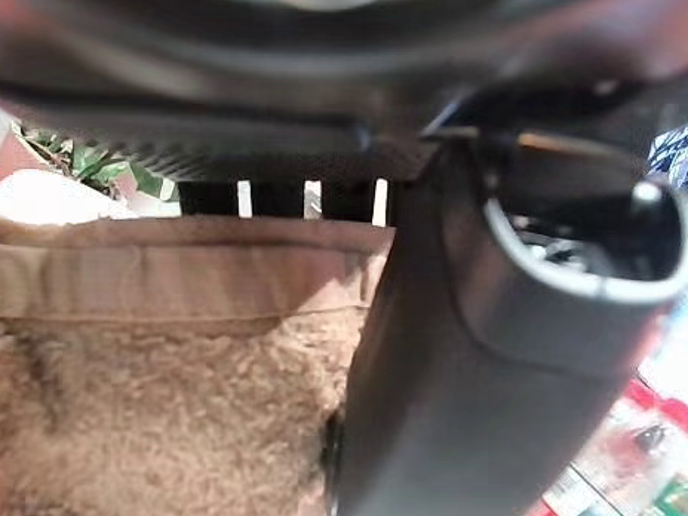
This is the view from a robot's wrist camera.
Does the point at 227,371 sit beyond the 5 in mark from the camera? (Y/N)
N

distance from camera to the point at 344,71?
Around 2.1 in

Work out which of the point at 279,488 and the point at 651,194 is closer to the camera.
The point at 651,194

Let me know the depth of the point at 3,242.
Around 2.6 in

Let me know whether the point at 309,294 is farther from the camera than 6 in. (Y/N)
N

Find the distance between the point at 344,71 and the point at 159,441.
Around 2.4 in

